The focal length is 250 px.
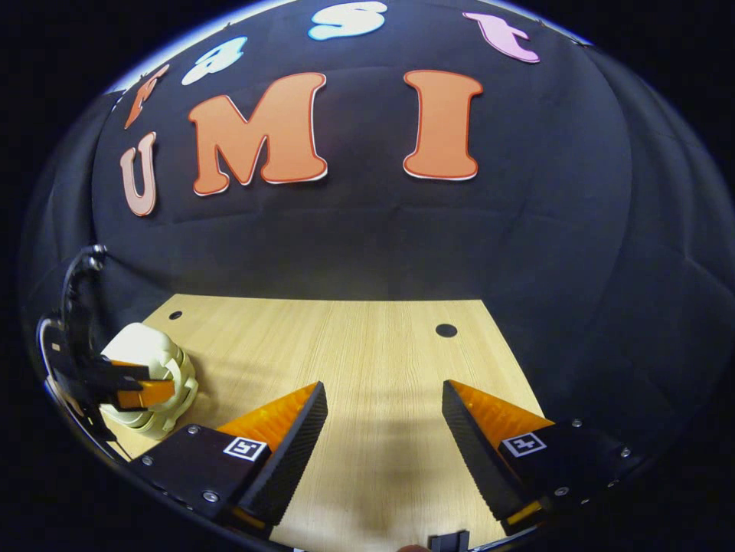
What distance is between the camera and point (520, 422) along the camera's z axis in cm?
7.9

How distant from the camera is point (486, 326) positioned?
55.8 centimetres

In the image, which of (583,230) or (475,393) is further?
(583,230)

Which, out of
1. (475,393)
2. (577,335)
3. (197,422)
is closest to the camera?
(475,393)

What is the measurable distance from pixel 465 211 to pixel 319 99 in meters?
0.404

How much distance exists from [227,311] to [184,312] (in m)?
0.195

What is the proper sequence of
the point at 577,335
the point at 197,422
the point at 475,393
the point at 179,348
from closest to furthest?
the point at 475,393 → the point at 197,422 → the point at 179,348 → the point at 577,335

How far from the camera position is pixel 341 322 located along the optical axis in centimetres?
61.1

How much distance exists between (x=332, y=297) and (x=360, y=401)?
1.123ft

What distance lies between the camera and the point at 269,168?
0.446 metres

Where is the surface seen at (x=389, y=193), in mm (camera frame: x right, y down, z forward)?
(43, -191, 476)

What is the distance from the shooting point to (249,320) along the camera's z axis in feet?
2.057

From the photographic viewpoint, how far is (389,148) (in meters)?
0.416

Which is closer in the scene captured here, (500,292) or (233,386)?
(233,386)

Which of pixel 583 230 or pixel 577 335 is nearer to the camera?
pixel 583 230

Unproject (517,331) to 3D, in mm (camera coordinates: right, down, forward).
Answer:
(484, 201, 669)

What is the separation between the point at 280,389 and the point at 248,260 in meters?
0.382

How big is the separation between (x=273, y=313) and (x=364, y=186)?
0.450 m

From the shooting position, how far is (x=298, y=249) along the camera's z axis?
22.69 inches

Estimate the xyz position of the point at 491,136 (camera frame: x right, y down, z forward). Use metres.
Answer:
(0.245, -0.320, 0.373)

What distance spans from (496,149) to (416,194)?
0.208 metres

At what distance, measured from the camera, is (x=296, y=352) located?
521 millimetres

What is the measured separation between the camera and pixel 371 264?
0.589 metres
